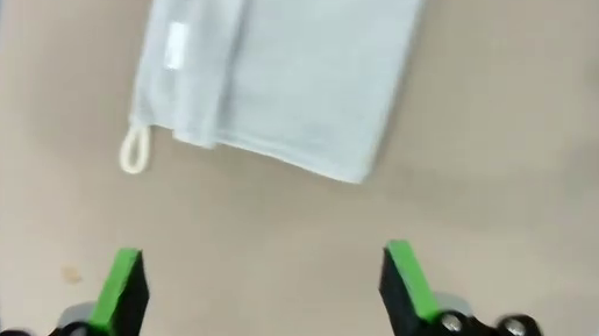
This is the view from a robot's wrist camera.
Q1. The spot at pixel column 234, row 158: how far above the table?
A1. 0.0 cm

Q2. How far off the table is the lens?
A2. 27.1 cm

